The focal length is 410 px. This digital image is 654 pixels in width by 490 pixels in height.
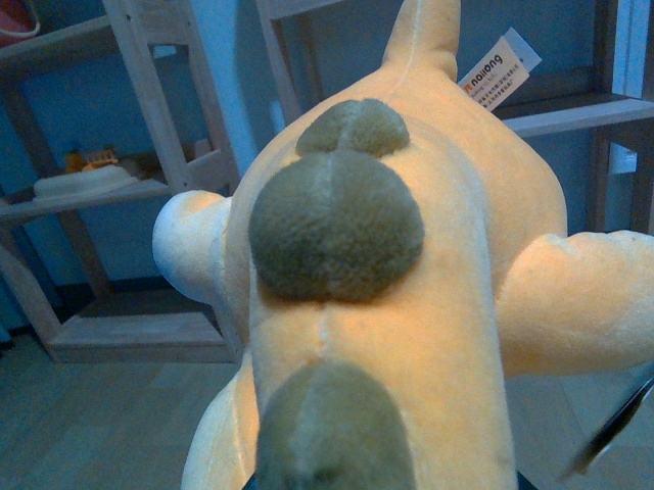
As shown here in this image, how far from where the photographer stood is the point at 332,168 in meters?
0.07

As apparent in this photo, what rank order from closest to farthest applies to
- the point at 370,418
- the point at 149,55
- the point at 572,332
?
the point at 370,418, the point at 572,332, the point at 149,55

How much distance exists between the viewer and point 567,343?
0.356 feet

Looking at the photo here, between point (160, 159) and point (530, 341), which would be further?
point (160, 159)

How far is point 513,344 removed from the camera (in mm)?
113

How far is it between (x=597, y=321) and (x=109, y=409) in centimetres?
109.6

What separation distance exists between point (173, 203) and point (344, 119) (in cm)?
12.0

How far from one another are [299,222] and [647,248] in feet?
0.38

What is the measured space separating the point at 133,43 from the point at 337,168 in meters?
0.81

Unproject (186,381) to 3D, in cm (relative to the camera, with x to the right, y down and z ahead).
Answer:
(-34.7, 32.5, 100.1)

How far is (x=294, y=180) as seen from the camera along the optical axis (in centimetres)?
6.5

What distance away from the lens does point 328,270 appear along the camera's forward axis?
6.1cm

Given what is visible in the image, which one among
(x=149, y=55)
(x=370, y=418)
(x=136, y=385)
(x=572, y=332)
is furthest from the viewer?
(x=136, y=385)

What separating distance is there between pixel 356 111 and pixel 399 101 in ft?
0.22

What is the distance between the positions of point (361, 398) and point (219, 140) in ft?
3.17

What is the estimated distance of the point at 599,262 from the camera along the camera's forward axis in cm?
11.4

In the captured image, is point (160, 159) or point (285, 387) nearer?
point (285, 387)

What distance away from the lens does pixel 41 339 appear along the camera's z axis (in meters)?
1.21

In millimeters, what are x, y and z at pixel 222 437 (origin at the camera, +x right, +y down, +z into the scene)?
(-30, 53, 115)

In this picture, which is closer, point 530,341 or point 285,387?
point 285,387

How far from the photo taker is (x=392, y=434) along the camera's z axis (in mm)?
58

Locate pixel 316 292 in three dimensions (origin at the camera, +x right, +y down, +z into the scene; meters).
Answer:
(-0.002, 0.007, 0.064)

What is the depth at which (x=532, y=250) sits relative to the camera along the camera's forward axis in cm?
11.8
